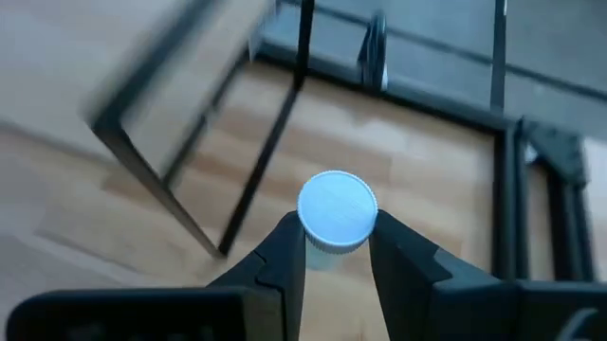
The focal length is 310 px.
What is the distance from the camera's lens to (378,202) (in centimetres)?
27.8

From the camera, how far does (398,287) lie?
74mm

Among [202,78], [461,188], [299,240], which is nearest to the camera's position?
[299,240]

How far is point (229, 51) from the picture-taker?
0.455ft

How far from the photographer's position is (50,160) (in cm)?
25.7

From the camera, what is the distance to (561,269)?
0.837ft

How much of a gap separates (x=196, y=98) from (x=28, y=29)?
0.274 feet

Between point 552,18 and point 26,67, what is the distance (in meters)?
2.174

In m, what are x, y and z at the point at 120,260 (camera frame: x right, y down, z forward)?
(-0.142, 0.068, 0.228)

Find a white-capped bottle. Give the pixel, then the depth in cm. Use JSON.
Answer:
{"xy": [338, 212], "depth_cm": 9.6}

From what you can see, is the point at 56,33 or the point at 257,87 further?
the point at 257,87

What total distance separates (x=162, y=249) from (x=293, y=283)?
0.656ft

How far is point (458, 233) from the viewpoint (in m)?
0.274

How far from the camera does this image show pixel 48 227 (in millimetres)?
233

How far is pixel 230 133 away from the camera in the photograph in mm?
291

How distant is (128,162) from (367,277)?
0.667ft

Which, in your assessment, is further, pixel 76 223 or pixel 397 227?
pixel 76 223

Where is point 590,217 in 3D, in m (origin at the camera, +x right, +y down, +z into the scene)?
(0.266, 0.044, 0.289)
